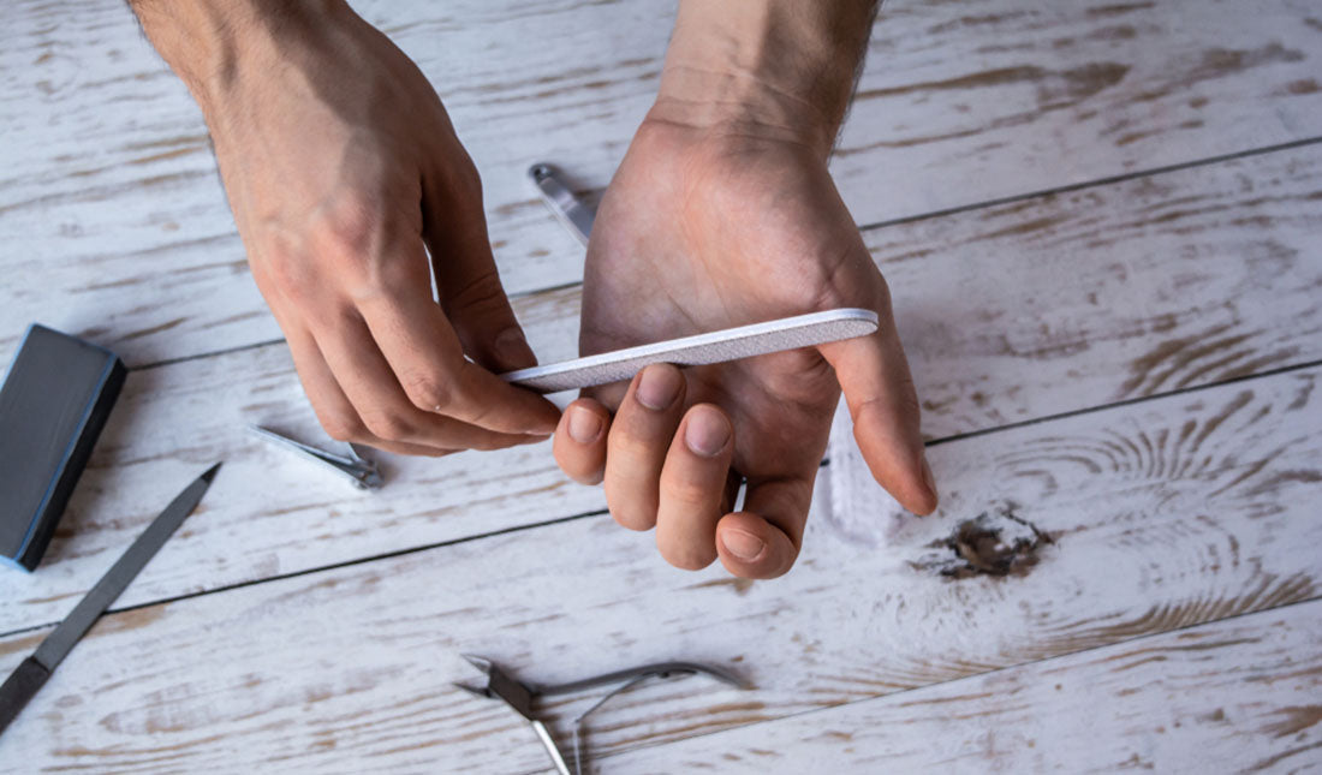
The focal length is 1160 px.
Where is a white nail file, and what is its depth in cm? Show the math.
Location: (697, 351)
Opposite edges: (501, 377), (874, 319)
Size in pixels = sqrt((874 - 501)^2 + (377 - 319)^2) = 377 px
Physical size ≈ 12.5 cm
Distance from the camera = focal length * physical size / size in pixels = 1160 * 12.5 / 377 = 38.5 cm
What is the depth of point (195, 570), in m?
0.501
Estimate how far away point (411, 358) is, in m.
0.378
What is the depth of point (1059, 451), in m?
0.514
